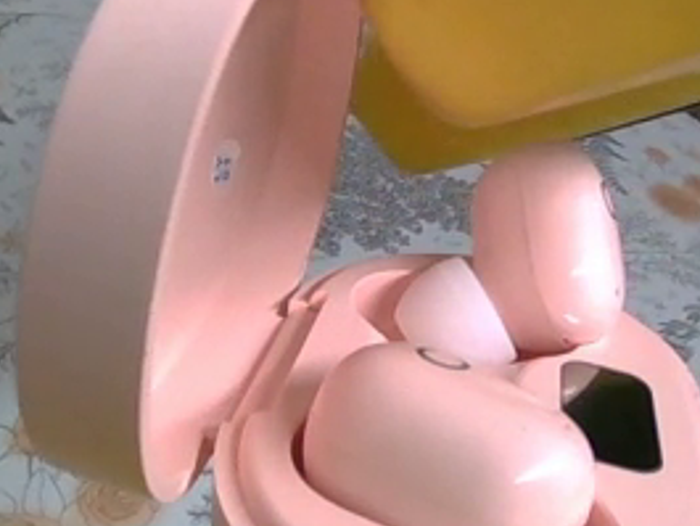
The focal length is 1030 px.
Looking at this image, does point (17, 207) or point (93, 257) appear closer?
point (93, 257)

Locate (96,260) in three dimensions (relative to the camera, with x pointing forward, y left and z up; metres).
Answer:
(0.063, 0.015, 0.000)

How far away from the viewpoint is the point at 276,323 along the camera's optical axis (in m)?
0.096

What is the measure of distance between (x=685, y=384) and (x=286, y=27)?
48 mm

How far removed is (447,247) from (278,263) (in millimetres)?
438

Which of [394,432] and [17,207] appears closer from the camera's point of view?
[394,432]

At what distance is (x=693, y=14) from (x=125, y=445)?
4.7cm

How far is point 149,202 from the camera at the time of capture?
0.196 feet

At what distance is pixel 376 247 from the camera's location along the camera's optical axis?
0.515 meters

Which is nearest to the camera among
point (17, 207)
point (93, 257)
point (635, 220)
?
point (93, 257)

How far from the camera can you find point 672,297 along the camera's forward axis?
558mm

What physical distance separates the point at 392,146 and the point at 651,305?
449mm

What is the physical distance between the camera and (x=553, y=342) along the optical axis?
9.3cm

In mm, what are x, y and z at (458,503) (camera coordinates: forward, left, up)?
(67, -7, -16)

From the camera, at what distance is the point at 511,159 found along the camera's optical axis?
0.098 metres

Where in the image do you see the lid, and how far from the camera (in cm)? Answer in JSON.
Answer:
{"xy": [165, 228], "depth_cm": 6.1}

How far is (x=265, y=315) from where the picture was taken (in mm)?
96

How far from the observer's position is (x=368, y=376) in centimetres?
7.2
